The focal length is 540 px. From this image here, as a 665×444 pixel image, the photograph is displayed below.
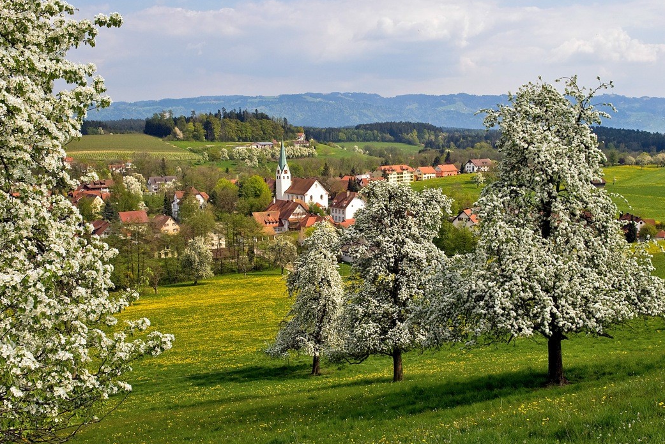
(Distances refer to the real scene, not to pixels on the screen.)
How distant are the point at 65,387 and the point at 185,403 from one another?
27186 millimetres

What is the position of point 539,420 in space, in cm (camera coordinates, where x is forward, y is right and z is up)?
(1405, 548, -525)

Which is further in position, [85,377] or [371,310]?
[371,310]

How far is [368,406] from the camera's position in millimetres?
23628

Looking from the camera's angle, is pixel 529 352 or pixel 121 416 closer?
pixel 121 416

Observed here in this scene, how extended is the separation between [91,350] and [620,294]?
705 inches

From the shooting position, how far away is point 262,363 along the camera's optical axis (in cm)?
4855

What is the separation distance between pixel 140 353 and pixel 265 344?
4620 cm

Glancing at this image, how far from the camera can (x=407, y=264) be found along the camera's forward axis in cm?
2915

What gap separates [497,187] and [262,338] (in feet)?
145

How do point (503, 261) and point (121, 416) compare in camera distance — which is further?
point (121, 416)

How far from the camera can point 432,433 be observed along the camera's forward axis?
14.3 metres

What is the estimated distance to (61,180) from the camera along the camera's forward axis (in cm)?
1259

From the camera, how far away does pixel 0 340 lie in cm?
924

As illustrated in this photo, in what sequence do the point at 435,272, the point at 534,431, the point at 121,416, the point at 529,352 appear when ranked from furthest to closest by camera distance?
the point at 529,352, the point at 121,416, the point at 435,272, the point at 534,431

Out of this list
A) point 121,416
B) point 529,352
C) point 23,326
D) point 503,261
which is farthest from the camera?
point 529,352

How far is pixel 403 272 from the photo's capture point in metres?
29.6

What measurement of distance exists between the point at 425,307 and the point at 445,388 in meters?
3.98

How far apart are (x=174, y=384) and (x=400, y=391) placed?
78.1ft

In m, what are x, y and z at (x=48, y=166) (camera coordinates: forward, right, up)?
(11.38, -5.85, 1.13)

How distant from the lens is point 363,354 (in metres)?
29.5

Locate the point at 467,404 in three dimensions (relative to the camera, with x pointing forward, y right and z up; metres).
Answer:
(20.91, 5.32, -7.18)

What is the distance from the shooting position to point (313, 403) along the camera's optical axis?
27116mm
